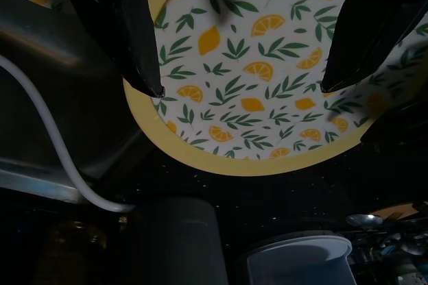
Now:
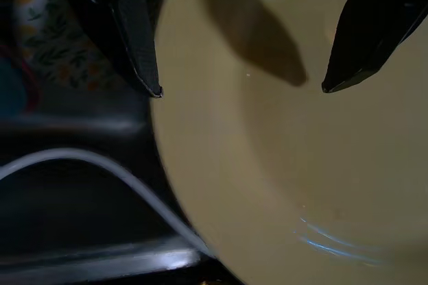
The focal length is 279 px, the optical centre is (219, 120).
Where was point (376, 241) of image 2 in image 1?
out of view
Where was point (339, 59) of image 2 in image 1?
on the gripper
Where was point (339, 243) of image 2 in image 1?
out of view
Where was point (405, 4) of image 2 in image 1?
on the gripper
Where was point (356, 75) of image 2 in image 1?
on the gripper
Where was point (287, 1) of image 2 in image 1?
out of view
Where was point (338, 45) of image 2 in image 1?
on the gripper
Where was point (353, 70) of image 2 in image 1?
on the gripper
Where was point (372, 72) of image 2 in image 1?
on the gripper
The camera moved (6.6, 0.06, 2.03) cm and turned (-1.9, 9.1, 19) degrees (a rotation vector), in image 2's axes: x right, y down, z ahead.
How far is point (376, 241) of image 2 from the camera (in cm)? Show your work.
Match in image 1: out of view, so can't triangulate
Estimated depth ~ 12.3 cm
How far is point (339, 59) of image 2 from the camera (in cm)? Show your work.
Match in image 1: it moves with the camera, so can't triangulate
Estimated depth ~ 9.8 cm
